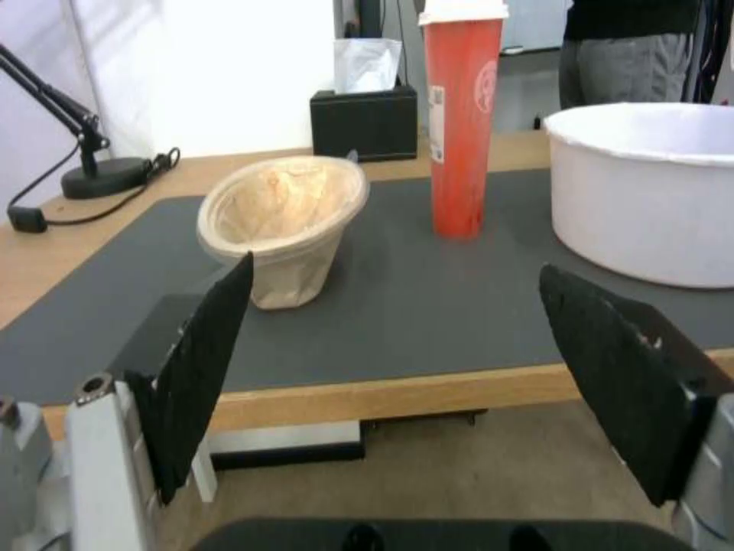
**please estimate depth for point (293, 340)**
It's roughly 29.2 centimetres from the lens.

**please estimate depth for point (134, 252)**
It's roughly 43.5 centimetres from the lens.

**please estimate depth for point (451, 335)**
It's roughly 28.4 centimetres from the lens.

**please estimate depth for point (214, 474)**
It's roughly 107.9 centimetres from the lens.

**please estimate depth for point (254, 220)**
It's roughly 37.7 centimetres from the lens.

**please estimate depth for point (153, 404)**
It's roughly 7.9 centimetres from the lens.

